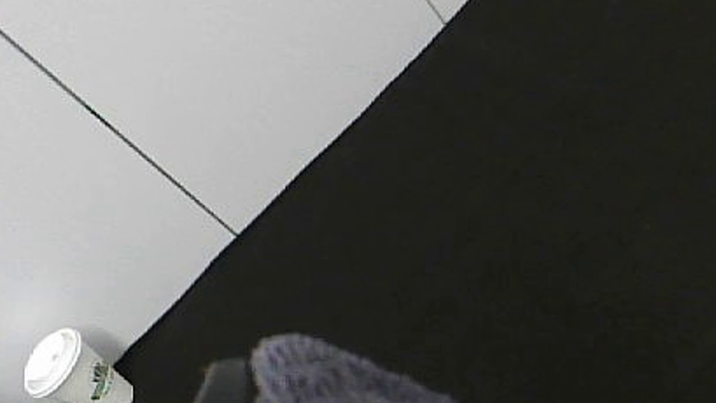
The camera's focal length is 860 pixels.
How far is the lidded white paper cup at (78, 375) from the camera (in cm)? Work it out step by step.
Actual size ≈ 14.2 cm
Endpoints: (31, 352), (131, 402)
Size in the image = √((131 − 31)² + (402 − 352)²) = 112 px
Distance = focal length × actual size ÷ size in the image = 860 × 14.2 ÷ 112 = 109.0 cm
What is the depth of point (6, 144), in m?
1.009
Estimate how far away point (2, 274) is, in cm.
107.4
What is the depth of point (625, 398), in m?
0.691
